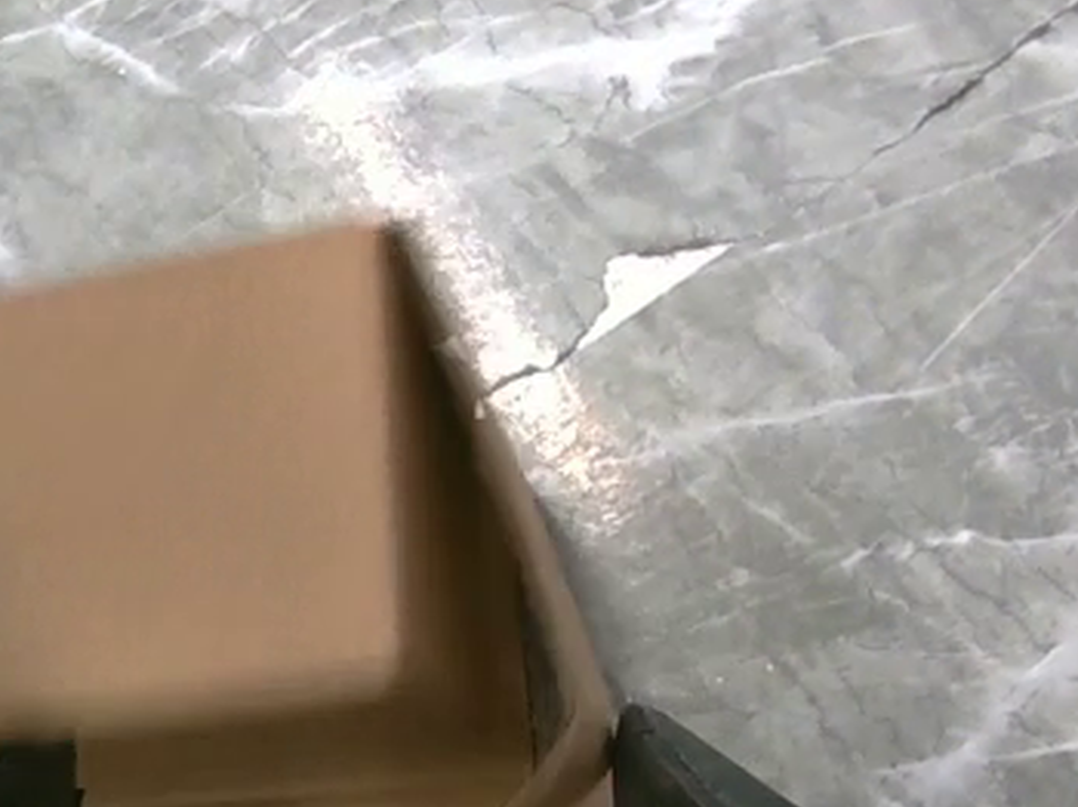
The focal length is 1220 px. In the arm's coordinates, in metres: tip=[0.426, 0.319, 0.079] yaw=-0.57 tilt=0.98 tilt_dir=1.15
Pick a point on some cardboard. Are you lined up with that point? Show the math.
Cardboard: pixel (192, 515)
Spot straight below the gripper: (340, 734)
Gap right in the image: about -0.005 m
Gap up in the image: about 0.021 m
Image right, in the arm's axes = (cos(yaw), sin(yaw)) = (cos(-0.57), sin(-0.57)) = (0.842, -0.540)
Image up, in the arm's axes = (-sin(yaw), cos(yaw)) = (0.540, 0.842)
Move = gap right * image right + gap up * image up = -0.005 * (0.842, -0.540) + 0.021 * (0.540, 0.842) = (0.007, 0.020) m
Goal = tip + move = (0.426, 0.319) + (0.007, 0.020) = (0.433, 0.339) m
Length of the move = sqrt(0.007^2 + 0.020^2) = 0.021 m
Lined up (within 0.02 m)? 0.021 >= 0.02, so no
